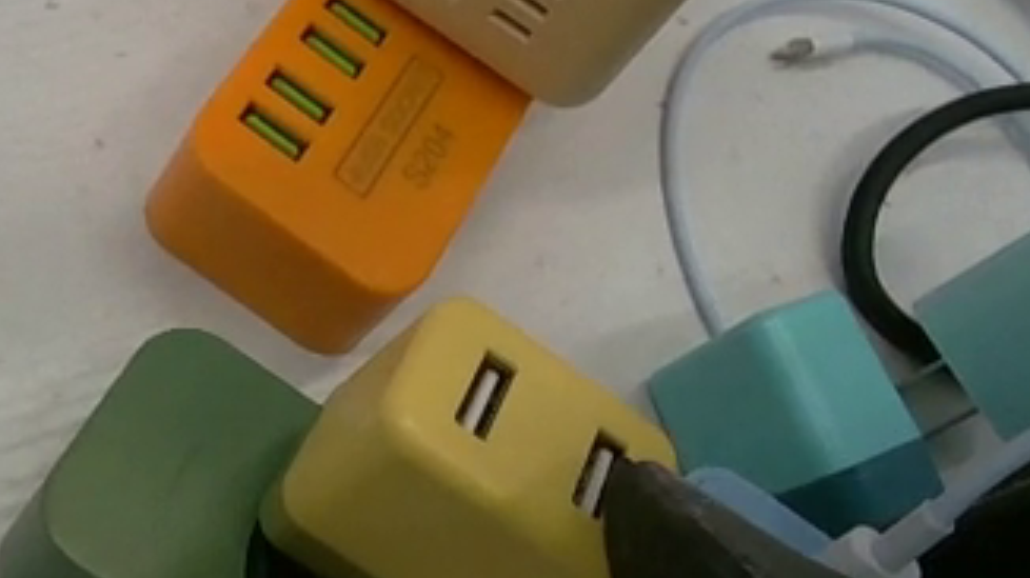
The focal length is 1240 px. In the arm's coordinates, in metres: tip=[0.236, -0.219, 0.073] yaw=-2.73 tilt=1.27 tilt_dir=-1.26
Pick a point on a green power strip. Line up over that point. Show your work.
Green power strip: pixel (121, 560)
Spot straight below the gripper: (196, 555)
Offset right in the image ≈ -0.012 m
Offset up in the image ≈ -0.001 m
Image right, in the arm's axes = (cos(yaw), sin(yaw)) = (cos(-2.73), sin(-2.73)) = (-0.916, -0.400)
Image up, in the arm's axes = (-sin(yaw), cos(yaw)) = (0.400, -0.916)
Move = offset right × image right + offset up × image up = -0.012 × (-0.916, -0.400) + (-0.001) × (0.400, -0.916) = (0.011, 0.006) m
New position = tip + move = (0.236, -0.219) + (0.011, 0.006) = (0.247, -0.213) m
Distance to move = √(0.011² + 0.006²) = 0.013 m
Lined up before moving (within 0.02 m)? 0.013 < 0.02, so yes
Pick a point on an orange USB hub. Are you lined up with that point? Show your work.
Orange USB hub: pixel (333, 165)
Spot straight below the gripper: (196, 555)
Offset right in the image ≈ 0.020 m
Offset up in the image ≈ 0.069 m
Image right, in the arm's axes = (cos(yaw), sin(yaw)) = (cos(-2.73), sin(-2.73)) = (-0.916, -0.400)
Image up, in the arm's axes = (-sin(yaw), cos(yaw)) = (0.400, -0.916)
Move = offset right × image right + offset up × image up = 0.020 × (-0.916, -0.400) + 0.069 × (0.400, -0.916) = (0.009, -0.071) m
New position = tip + move = (0.236, -0.219) + (0.009, -0.071) = (0.245, -0.290) m
Distance to move = √(0.009² + (-0.071)²) = 0.072 m
Lined up (within 0.02 m)? 0.072 ≥ 0.02, so no
